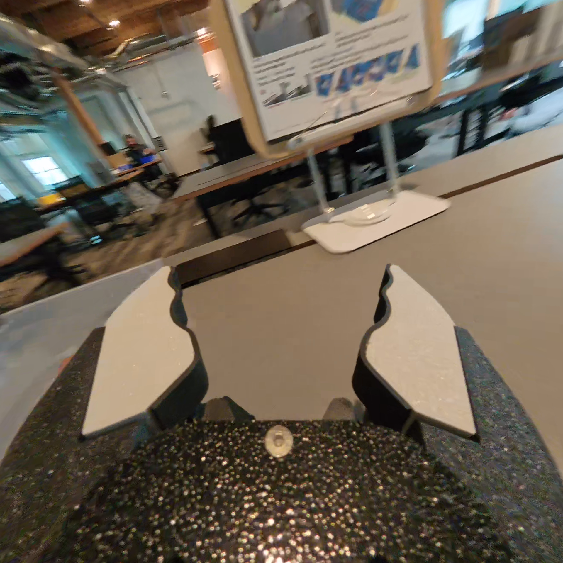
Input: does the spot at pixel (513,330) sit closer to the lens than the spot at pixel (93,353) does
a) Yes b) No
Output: b) No
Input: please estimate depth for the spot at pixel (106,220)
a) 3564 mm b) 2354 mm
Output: a) 3564 mm
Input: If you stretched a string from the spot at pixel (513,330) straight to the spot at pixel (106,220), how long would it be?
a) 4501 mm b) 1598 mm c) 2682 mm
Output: a) 4501 mm
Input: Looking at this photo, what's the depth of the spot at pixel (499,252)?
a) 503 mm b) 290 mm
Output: b) 290 mm
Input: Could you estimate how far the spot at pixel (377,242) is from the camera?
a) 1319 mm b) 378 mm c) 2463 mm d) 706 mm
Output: b) 378 mm
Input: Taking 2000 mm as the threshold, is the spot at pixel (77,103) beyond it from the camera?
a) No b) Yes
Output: b) Yes
